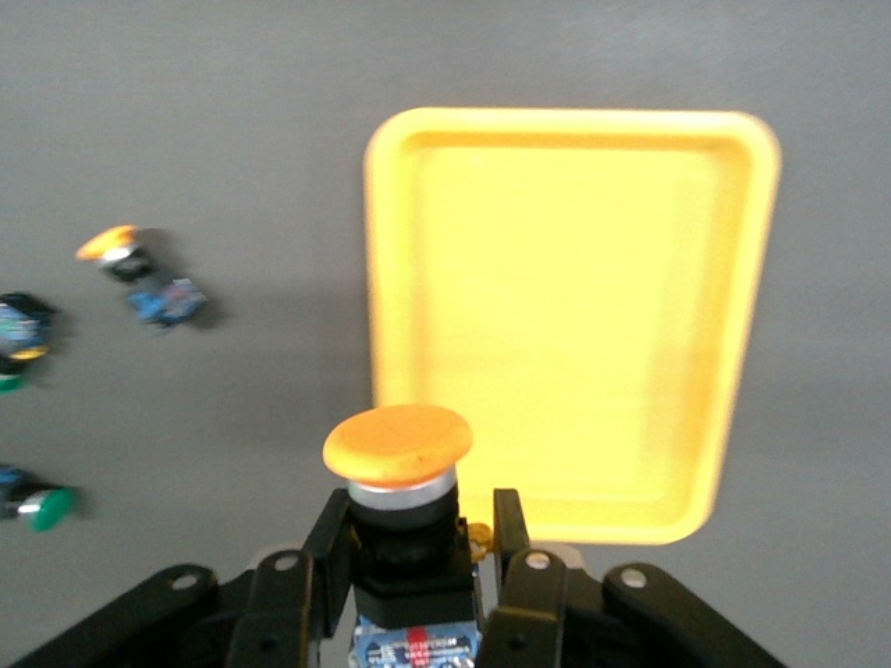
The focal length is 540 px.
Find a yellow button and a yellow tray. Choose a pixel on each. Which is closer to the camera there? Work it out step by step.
Yellow button: pixel (387, 446), depth ≈ 13.9 cm
Yellow tray: pixel (564, 258), depth ≈ 39.7 cm
Depths: 13.9 < 39.7
Answer: yellow button
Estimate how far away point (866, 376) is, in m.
0.419
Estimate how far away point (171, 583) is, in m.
0.107
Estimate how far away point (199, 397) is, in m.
0.456
